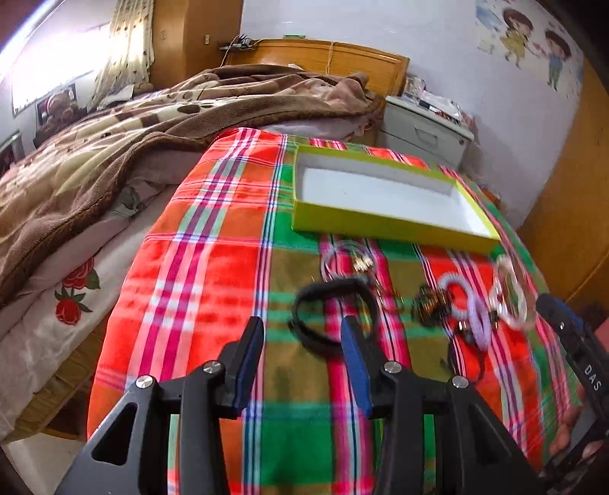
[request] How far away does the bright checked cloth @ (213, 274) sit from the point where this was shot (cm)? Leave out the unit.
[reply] 17.8
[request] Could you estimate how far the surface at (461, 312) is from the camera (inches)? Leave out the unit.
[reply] 7.0
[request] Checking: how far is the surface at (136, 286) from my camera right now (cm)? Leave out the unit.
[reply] 16.0
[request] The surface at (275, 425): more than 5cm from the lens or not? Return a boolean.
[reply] true
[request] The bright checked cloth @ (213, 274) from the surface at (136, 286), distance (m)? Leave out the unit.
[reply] 0.071
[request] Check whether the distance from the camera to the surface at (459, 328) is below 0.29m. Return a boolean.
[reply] true
